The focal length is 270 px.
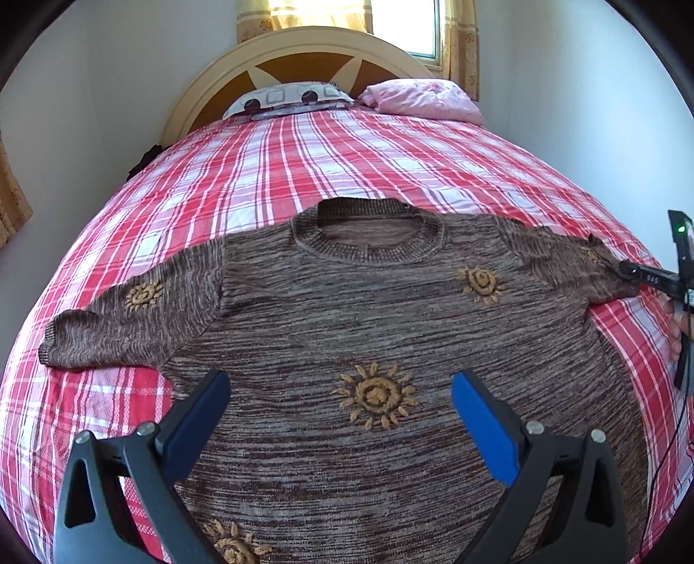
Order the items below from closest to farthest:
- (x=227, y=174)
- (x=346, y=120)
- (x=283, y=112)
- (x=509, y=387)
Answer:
(x=509, y=387) < (x=227, y=174) < (x=346, y=120) < (x=283, y=112)

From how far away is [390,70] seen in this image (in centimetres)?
115.4

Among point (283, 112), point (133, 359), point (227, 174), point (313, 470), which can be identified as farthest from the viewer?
point (283, 112)

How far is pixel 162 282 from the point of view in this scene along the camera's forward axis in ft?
0.89

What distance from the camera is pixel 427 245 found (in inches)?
11.50

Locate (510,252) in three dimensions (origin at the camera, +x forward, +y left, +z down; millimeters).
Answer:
(268, -206, -52)

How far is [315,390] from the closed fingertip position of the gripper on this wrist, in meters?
0.06

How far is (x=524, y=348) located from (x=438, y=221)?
0.610 feet

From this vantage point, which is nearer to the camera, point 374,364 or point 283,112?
point 374,364

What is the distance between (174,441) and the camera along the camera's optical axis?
0.199 feet

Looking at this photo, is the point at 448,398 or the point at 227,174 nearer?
the point at 448,398

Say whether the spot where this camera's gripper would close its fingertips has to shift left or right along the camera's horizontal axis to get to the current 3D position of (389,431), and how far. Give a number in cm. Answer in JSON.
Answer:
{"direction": "right", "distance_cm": 3.4}

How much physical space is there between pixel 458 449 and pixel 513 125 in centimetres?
243.8

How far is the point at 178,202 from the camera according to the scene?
434 mm

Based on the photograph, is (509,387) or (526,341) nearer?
(509,387)

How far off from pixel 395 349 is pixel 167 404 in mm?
195

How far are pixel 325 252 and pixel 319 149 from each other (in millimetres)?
439

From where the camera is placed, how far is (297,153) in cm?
56.8

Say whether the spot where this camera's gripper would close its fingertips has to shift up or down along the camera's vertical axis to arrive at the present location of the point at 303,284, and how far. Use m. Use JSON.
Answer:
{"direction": "up", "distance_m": 0.045}

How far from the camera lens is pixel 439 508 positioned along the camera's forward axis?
0.12m

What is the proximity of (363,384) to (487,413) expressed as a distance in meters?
0.12

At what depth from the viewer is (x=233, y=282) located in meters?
0.24

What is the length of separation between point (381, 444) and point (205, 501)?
0.13 m

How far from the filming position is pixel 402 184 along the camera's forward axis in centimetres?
41.4

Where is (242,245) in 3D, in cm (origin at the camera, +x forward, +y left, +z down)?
(29.4, 11.4, -5.9)

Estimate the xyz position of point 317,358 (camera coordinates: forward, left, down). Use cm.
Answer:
(19.8, 1.6, 4.8)

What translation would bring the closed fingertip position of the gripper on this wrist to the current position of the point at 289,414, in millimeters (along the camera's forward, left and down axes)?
(38, 33, 47)
